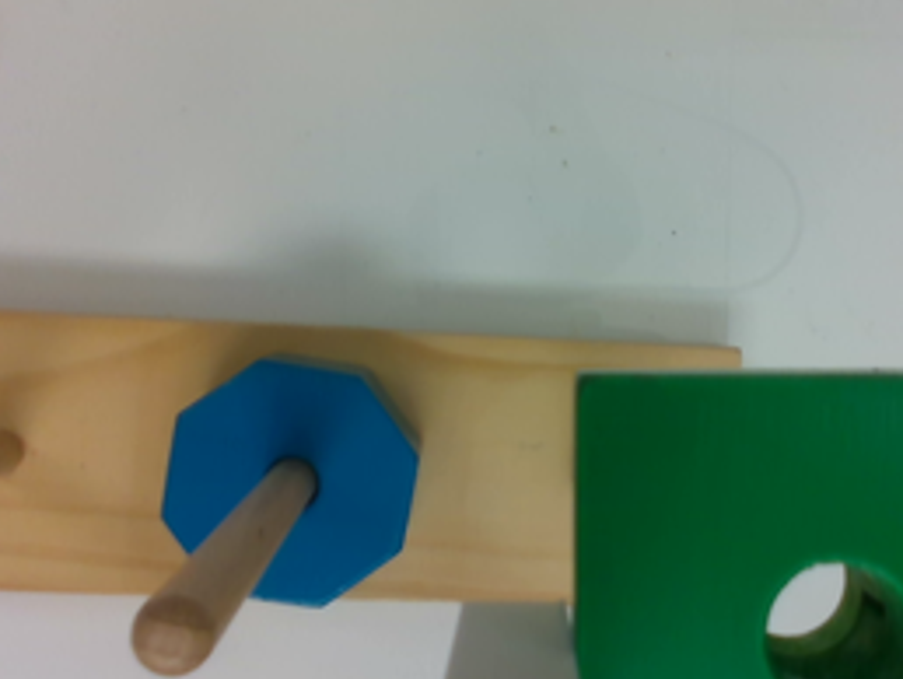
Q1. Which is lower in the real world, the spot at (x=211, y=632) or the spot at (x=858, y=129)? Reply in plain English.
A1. The spot at (x=858, y=129) is lower.

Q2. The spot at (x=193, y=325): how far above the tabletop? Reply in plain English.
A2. It's 1.9 centimetres up.

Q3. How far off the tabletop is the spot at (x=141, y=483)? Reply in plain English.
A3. It's 1.9 centimetres up.

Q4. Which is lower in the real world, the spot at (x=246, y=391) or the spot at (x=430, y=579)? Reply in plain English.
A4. It's the spot at (x=430, y=579).

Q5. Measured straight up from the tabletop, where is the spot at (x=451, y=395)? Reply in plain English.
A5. It's 1.9 centimetres up.

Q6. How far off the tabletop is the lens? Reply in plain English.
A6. The camera is at 36.1 centimetres.

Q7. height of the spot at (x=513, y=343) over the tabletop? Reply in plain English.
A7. It's 1.8 centimetres up.

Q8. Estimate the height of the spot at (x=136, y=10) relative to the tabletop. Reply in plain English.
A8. It's 0.0 centimetres up.

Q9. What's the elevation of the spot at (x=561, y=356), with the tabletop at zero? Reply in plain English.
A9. Its height is 1.8 centimetres.

